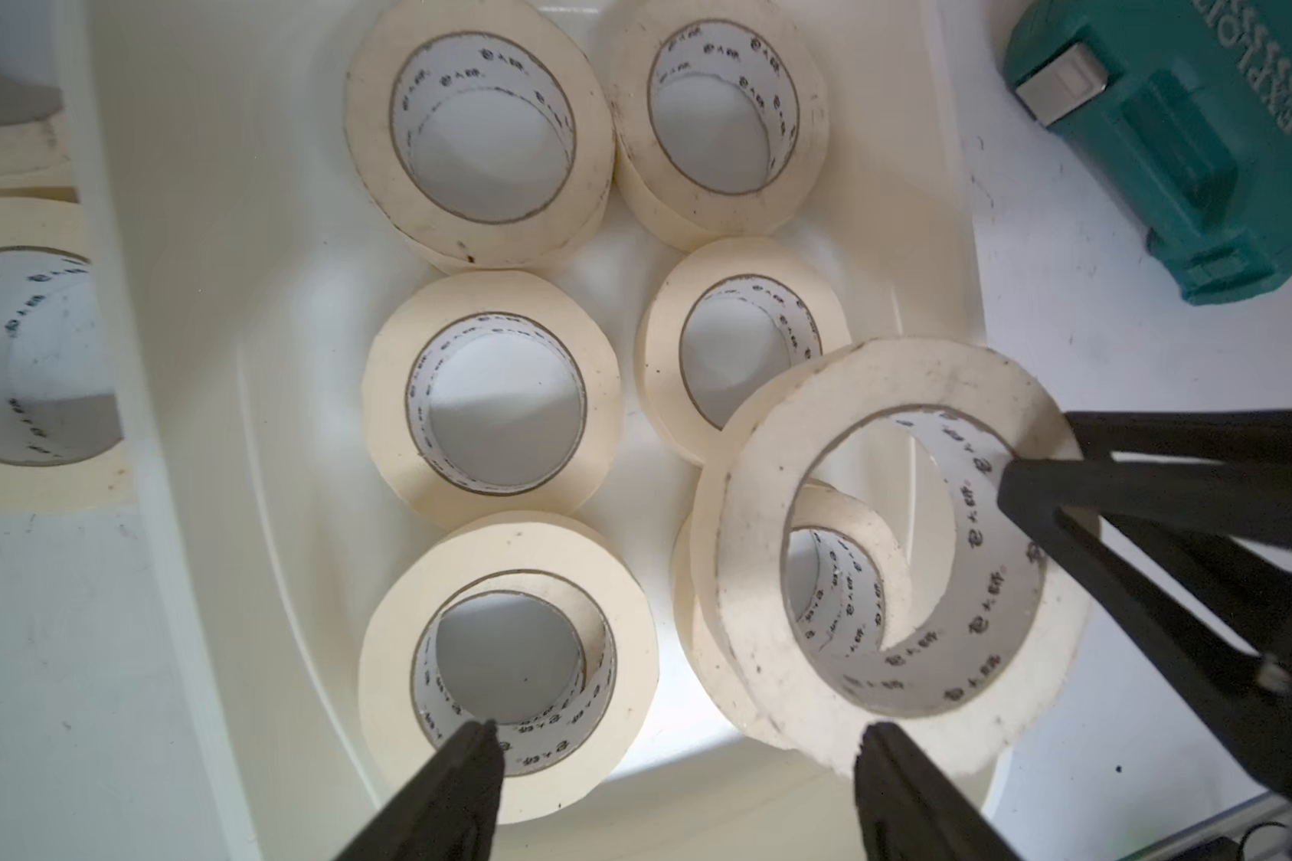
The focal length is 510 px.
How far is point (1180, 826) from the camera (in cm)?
40.2
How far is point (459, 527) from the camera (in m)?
0.236
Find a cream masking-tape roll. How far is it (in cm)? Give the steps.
Pixel: (727, 40)
Edge pixels: (617, 129), (827, 114)
Size in the image = √((827 − 617)² + (129 − 114)²) = 211 px
Actual size ≈ 11.1 cm
Distance = focal length × actual size / size in the image = 510 × 11.1 / 211 = 26.8 cm
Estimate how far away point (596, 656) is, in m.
0.252
